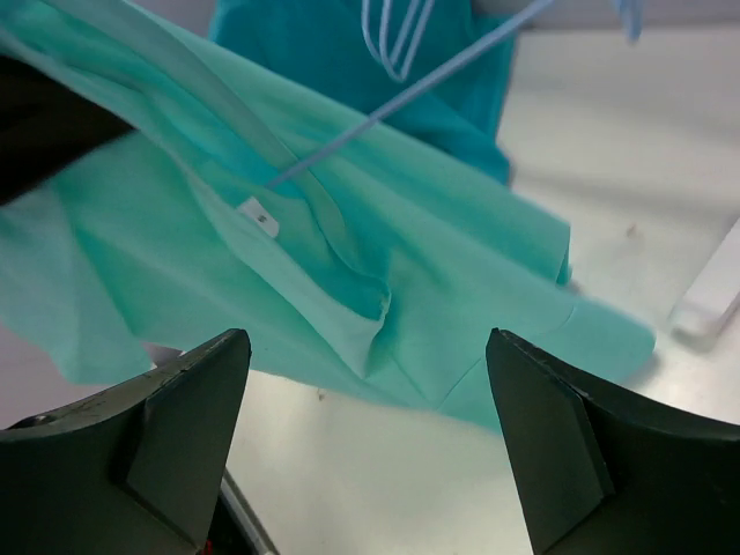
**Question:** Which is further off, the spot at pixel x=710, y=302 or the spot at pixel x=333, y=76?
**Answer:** The spot at pixel x=333, y=76.

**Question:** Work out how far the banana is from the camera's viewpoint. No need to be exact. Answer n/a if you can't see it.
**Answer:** n/a

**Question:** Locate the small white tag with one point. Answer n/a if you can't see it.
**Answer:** x=260, y=216

